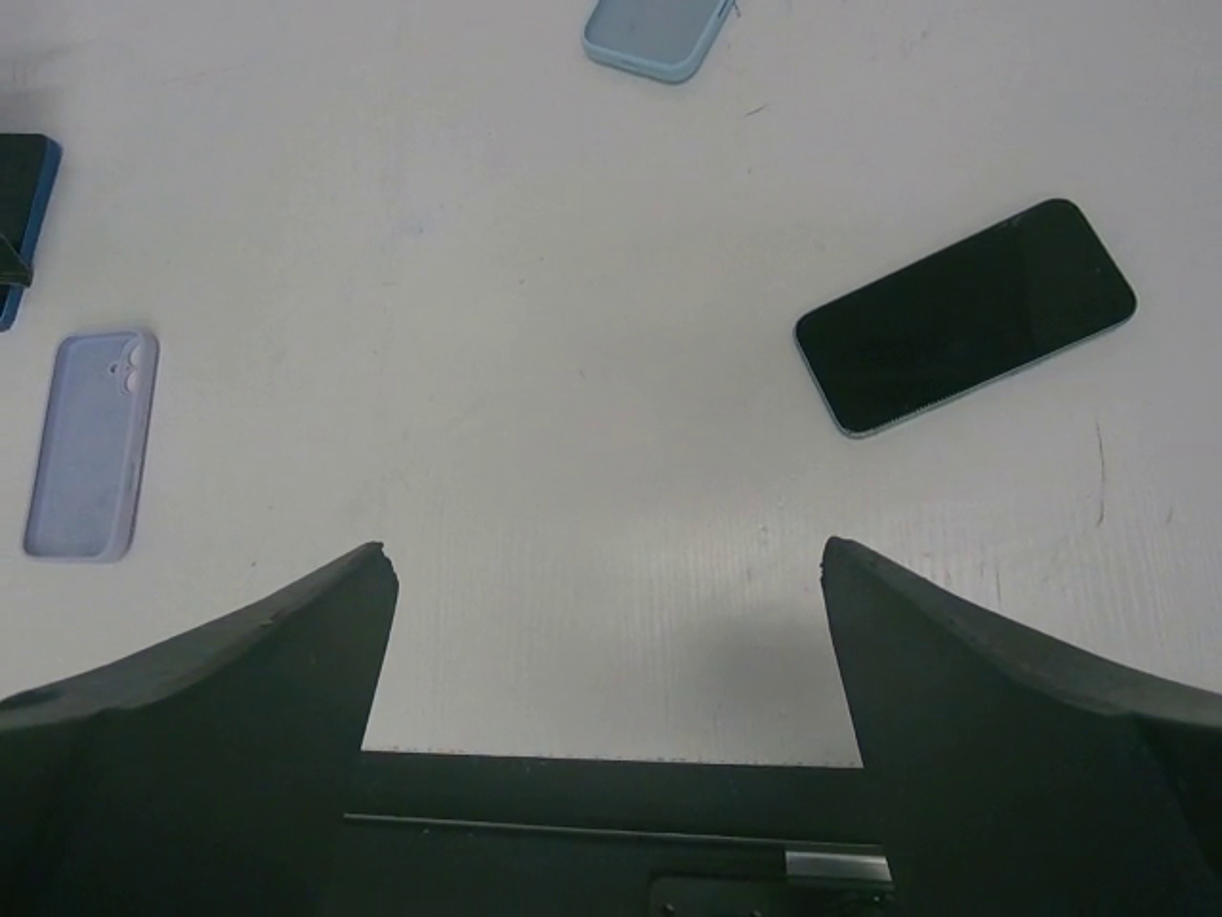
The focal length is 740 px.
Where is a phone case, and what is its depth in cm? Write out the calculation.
Location: (96, 430)
Edges: (74, 561), (109, 332)
Size in the image = √((109 − 74)² + (561 − 332)²) = 232 px
Actual size ≈ 15.5 cm
Distance = focal length × actual size ÷ size in the image = 740 × 15.5 ÷ 232 = 49.4 cm
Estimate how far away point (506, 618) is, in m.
0.397
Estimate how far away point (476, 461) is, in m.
0.419
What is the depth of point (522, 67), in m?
0.471
